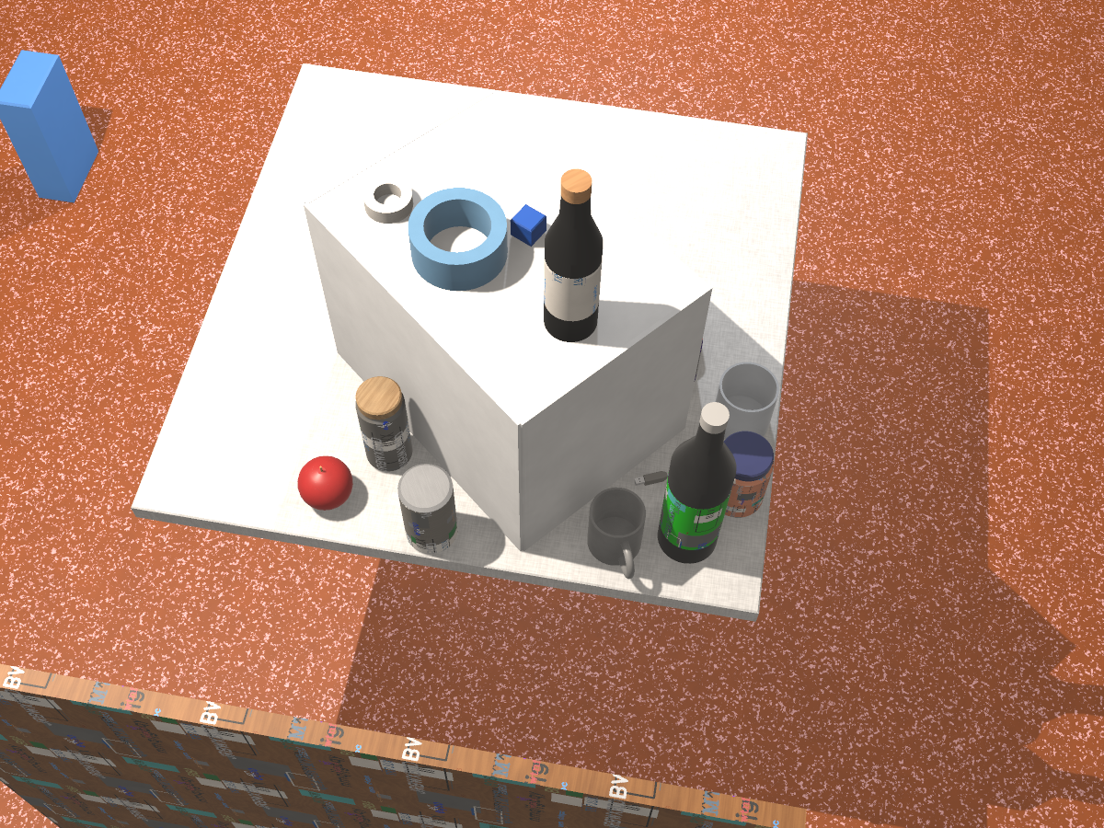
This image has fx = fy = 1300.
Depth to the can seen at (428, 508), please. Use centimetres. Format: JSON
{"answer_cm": 154}
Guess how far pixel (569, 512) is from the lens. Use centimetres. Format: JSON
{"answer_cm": 166}
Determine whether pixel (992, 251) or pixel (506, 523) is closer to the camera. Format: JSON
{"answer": "pixel (506, 523)"}
